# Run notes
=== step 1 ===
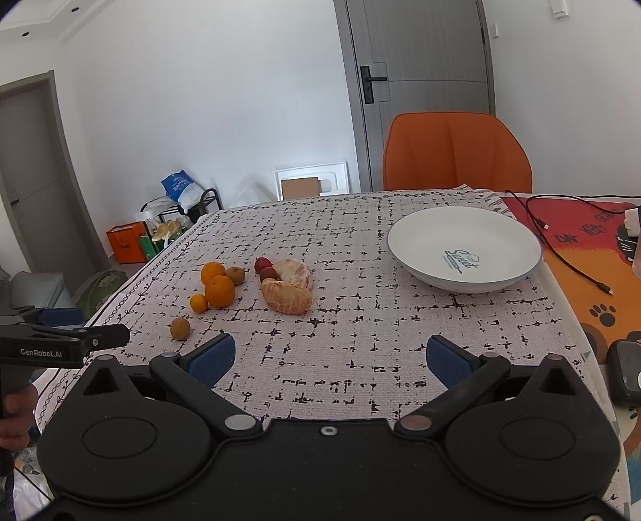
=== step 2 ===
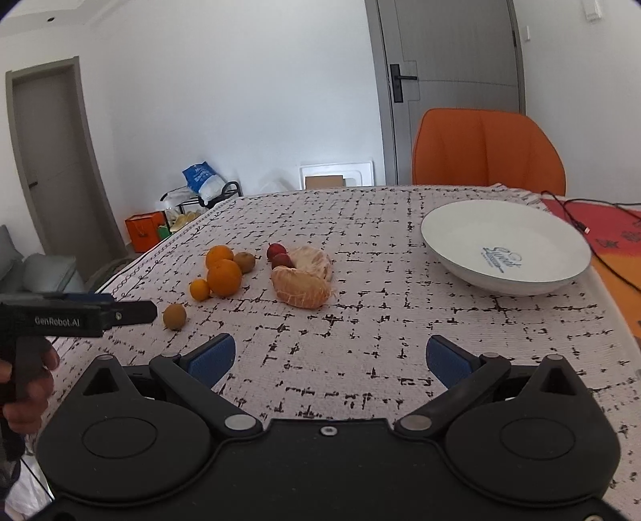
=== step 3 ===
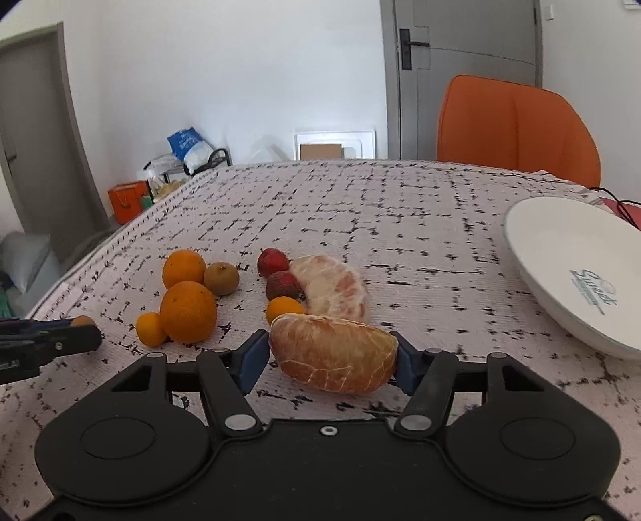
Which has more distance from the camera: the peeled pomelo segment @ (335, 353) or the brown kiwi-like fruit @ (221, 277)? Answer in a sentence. Depth comparison of the brown kiwi-like fruit @ (221, 277) and the peeled pomelo segment @ (335, 353): the farther is the brown kiwi-like fruit.
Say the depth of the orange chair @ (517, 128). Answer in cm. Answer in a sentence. The picture puts the orange chair @ (517, 128) at a depth of 58.3 cm.
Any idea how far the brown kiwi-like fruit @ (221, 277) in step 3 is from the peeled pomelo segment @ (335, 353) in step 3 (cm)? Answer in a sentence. The peeled pomelo segment @ (335, 353) in step 3 lies at a distance from the brown kiwi-like fruit @ (221, 277) in step 3 of about 13.2 cm.
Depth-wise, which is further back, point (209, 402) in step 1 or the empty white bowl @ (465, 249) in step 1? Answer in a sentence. Between point (209, 402) in step 1 and the empty white bowl @ (465, 249) in step 1, the greater distance from the camera belongs to the empty white bowl @ (465, 249) in step 1.
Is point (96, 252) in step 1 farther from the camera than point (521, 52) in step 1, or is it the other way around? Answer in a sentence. Of the two, point (96, 252) in step 1 and point (521, 52) in step 1, the farther is point (96, 252) in step 1.
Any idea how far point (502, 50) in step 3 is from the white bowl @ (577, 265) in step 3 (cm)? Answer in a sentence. The distance from point (502, 50) in step 3 to the white bowl @ (577, 265) in step 3 is 157.8 cm.
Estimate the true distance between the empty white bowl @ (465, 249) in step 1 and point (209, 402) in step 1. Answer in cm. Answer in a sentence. The estimated distance from point (209, 402) in step 1 to the empty white bowl @ (465, 249) in step 1 is 40.0 cm.
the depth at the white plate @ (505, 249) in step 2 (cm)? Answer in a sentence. The white plate @ (505, 249) in step 2 is at a depth of 32.1 cm.
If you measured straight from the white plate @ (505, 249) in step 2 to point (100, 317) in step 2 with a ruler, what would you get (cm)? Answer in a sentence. In the real scene, the white plate @ (505, 249) in step 2 and point (100, 317) in step 2 are separated by 41.7 cm, point to point.
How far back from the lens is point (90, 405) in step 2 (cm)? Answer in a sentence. As far as I can tell, point (90, 405) in step 2 is 4.9 cm from the camera.
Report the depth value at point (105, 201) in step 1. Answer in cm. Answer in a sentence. Point (105, 201) in step 1 appears at a camera distance of 217.9 cm.
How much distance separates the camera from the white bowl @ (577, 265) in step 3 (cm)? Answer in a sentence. Seen from the camera, the white bowl @ (577, 265) in step 3 lies at a depth of 20.3 cm.
